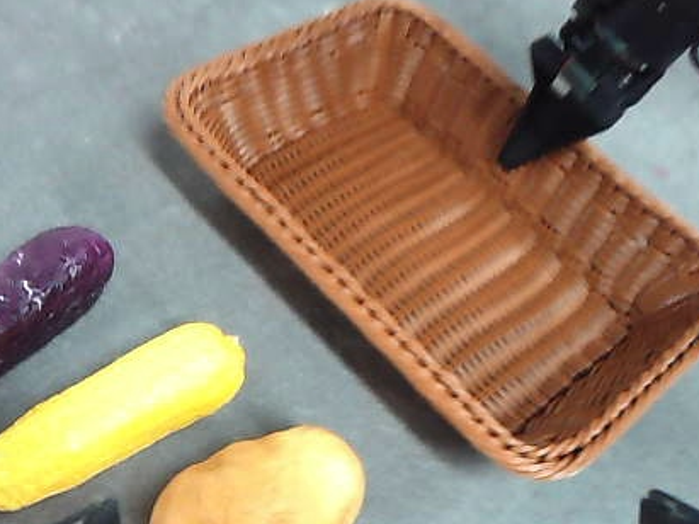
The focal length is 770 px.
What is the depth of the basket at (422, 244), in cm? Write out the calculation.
Real size ~ 29.8 cm
Opposite edges: (271, 38), (653, 401)
Size in pixels = sqrt((653 - 271)**2 + (401 - 38)**2) = 527 px
Distance from the camera = focal length * real size / size in pixels = 770 * 29.8 / 527 = 43.5 cm
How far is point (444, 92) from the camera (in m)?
0.498
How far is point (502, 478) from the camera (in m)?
0.403
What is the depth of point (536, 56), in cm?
42.7
